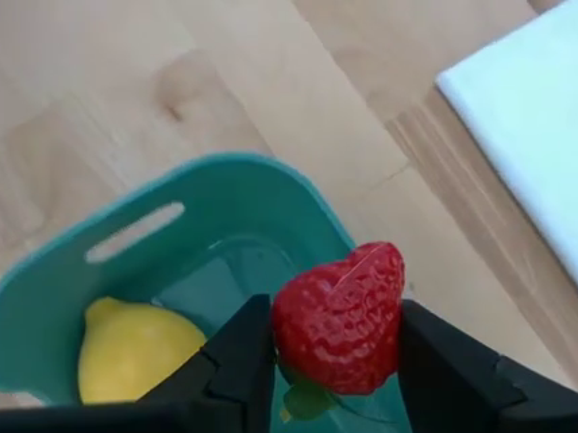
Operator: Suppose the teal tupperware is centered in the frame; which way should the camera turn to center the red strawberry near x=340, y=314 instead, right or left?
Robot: right
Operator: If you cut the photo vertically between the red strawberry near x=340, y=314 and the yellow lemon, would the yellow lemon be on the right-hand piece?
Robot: no
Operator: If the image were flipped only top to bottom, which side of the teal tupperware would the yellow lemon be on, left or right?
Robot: right
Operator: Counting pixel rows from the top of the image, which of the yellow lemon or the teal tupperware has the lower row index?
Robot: the teal tupperware
